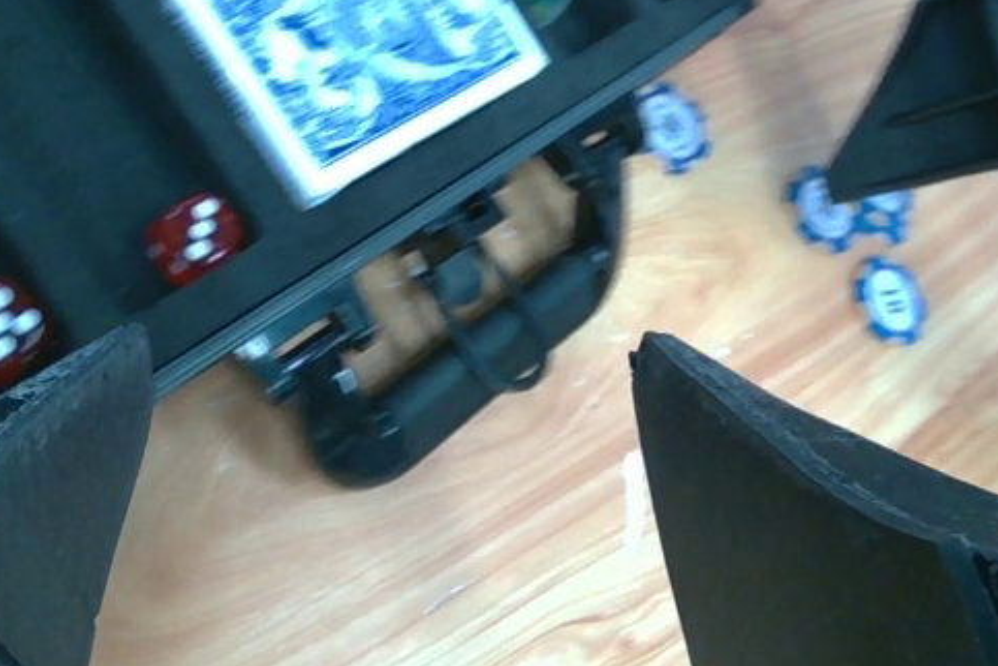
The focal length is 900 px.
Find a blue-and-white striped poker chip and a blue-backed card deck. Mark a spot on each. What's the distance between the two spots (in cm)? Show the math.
Blue-and-white striped poker chip: pixel (885, 288), depth ≈ 38.0 cm
Blue-backed card deck: pixel (337, 112), depth ≈ 23.1 cm
Offset across the image ≈ 23.0 cm
Depth offset = 38.0 − 23.1 = 14.9 cm
Distance = √(offset across the image² + depth offset²) = √(23.0² + 14.9²) = 27.4 cm
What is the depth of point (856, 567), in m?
0.079
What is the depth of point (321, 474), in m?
0.261
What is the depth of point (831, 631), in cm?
8.3
